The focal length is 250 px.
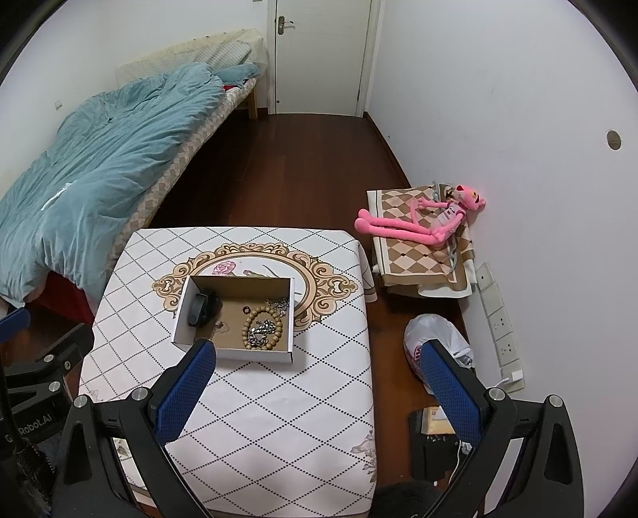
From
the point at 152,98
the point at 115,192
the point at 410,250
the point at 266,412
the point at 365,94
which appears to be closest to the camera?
the point at 266,412

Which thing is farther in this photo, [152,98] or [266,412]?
[152,98]

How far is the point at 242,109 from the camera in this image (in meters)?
1.936

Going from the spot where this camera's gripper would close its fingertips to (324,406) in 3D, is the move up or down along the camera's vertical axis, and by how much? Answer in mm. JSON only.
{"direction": "down", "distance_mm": 170}

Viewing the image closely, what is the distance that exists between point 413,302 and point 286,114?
2.115 metres

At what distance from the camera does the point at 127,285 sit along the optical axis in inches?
16.62

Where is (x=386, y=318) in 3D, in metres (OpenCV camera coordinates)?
(0.266, 0.182, 0.911)

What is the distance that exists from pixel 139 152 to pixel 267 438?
0.816m

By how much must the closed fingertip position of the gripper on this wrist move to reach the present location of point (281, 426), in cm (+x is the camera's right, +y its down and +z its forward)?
(-5.4, 19.6, 18.4)

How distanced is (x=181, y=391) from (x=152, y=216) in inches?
30.33

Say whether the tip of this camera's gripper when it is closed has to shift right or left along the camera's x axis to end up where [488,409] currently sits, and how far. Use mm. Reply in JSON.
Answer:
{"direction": "right", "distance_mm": 57}

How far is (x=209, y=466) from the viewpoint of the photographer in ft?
0.850

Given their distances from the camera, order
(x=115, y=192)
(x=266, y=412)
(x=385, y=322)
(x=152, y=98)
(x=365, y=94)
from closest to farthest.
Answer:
(x=266, y=412)
(x=115, y=192)
(x=385, y=322)
(x=152, y=98)
(x=365, y=94)

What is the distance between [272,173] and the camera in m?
1.430

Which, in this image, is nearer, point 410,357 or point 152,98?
point 410,357

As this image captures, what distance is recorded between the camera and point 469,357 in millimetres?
641

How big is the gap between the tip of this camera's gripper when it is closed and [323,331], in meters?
0.287

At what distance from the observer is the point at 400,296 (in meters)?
0.966

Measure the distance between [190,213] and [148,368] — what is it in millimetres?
1053

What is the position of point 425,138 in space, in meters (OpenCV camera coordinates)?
(0.563, -0.688, 1.053)

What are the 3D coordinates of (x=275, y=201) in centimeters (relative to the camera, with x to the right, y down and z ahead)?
(-22.4, -37.3, 127.0)

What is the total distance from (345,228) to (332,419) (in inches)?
38.55

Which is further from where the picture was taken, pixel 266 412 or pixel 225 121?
pixel 225 121

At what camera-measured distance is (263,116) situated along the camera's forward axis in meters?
2.011

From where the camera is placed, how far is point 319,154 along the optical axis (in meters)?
1.594

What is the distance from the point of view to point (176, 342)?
12.31 inches

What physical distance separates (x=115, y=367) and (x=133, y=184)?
48.1 cm
